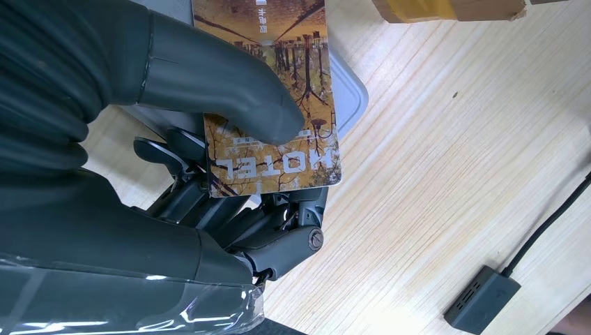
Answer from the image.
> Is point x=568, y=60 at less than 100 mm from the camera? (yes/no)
no
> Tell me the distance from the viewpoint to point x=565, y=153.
23.6 cm
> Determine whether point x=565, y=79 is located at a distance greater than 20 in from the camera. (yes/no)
no
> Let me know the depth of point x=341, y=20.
17.3 cm
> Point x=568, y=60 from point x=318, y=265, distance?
22.9 cm
